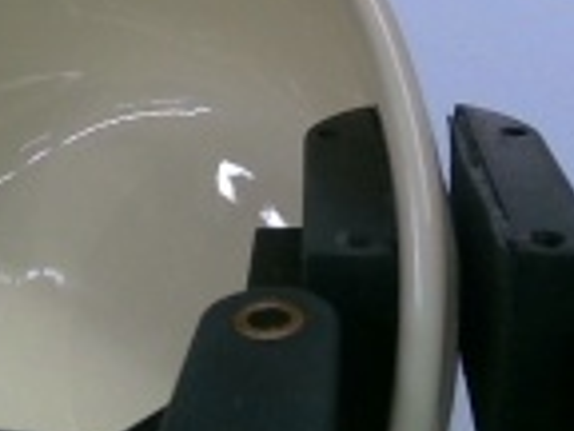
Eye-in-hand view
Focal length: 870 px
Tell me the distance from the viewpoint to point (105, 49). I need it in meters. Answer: 0.182 meters.
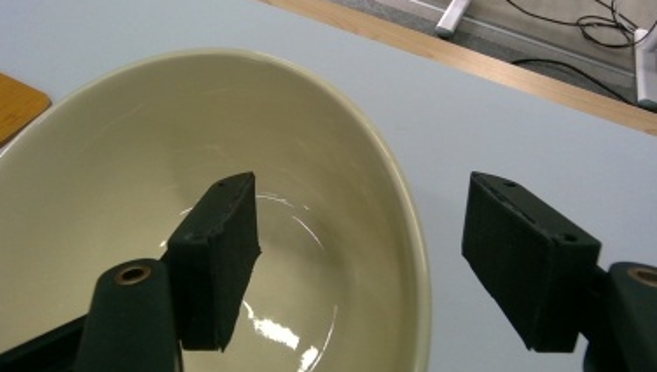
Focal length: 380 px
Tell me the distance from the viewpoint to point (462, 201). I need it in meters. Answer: 0.247 meters.
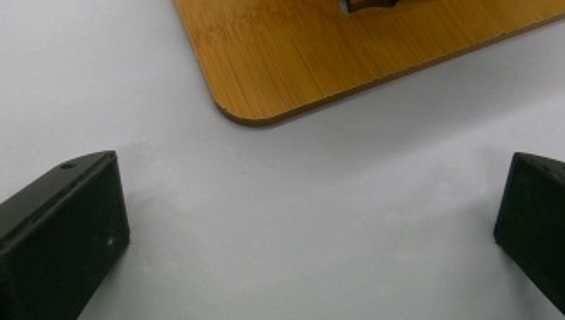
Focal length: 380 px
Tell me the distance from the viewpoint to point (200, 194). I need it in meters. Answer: 0.131 meters.
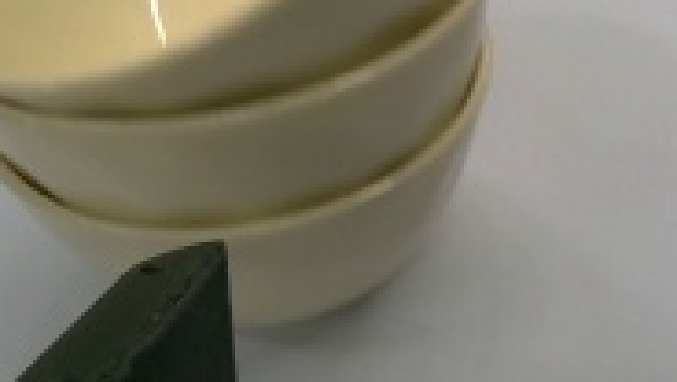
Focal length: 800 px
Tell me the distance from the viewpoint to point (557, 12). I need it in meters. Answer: 0.309 meters.
